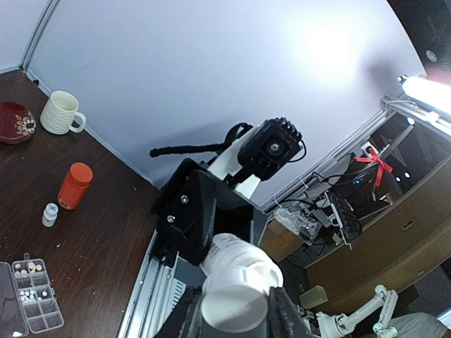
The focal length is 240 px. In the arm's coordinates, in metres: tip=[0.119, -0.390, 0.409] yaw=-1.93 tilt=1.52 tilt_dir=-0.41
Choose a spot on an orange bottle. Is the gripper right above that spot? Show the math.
Orange bottle: pixel (79, 177)
Where the gripper would land: (234, 298)
Gap right in the image ≈ -0.152 m
Gap up in the image ≈ 0.291 m
Image right, in the arm's axes = (cos(yaw), sin(yaw)) = (cos(-1.93), sin(-1.93)) = (-0.352, -0.936)
Image up, in the arm's axes = (-sin(yaw), cos(yaw)) = (0.936, -0.352)
Move = gap right × image right + gap up × image up = -0.152 × (-0.352, -0.936) + 0.291 × (0.936, -0.352) = (0.326, 0.040) m
Goal = tip + move = (0.119, -0.390) + (0.326, 0.040) = (0.445, -0.350) m
Distance to move = √(0.326² + 0.040²) = 0.328 m
Lined up (within 0.02 m)? 0.328 ≥ 0.02, so no
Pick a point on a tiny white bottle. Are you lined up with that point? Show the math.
Tiny white bottle: pixel (51, 213)
Where the gripper would land: (234, 298)
Gap right in the image ≈ -0.159 m
Gap up in the image ≈ 0.222 m
Image right, in the arm's axes = (cos(yaw), sin(yaw)) = (cos(-1.93), sin(-1.93)) = (-0.352, -0.936)
Image up, in the arm's axes = (-sin(yaw), cos(yaw)) = (0.936, -0.352)
Move = gap right × image right + gap up × image up = -0.159 × (-0.352, -0.936) + 0.222 × (0.936, -0.352) = (0.264, 0.071) m
Goal = tip + move = (0.119, -0.390) + (0.264, 0.071) = (0.383, -0.319) m
Distance to move = √(0.264² + 0.071²) = 0.273 m
Lined up (within 0.02 m)? 0.273 ≥ 0.02, so no
